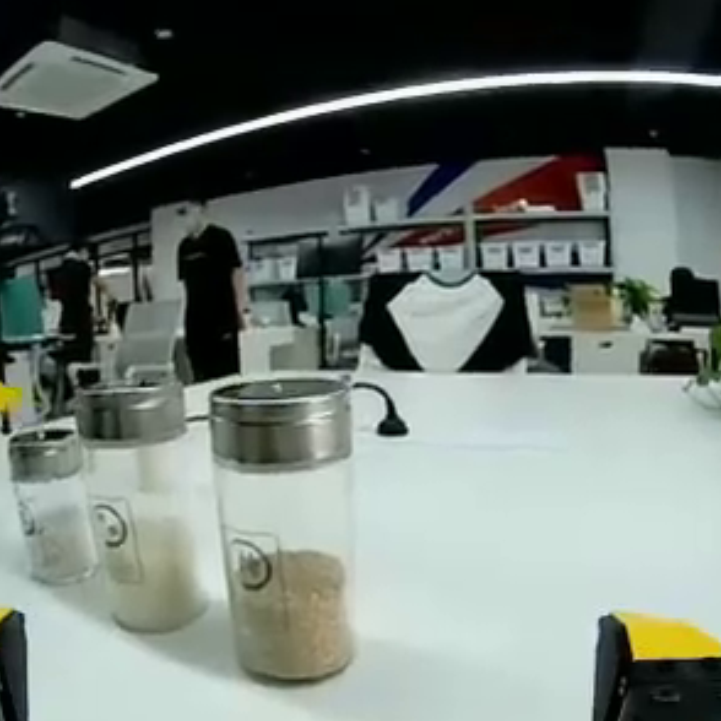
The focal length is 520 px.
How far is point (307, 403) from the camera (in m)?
0.182
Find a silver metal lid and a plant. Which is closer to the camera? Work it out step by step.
Silver metal lid: pixel (270, 423), depth ≈ 18.0 cm
Plant: pixel (636, 295), depth ≈ 266.1 cm
Depths: 18.0 < 266.1
Closer: silver metal lid
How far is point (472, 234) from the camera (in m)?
4.887
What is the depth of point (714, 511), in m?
0.300
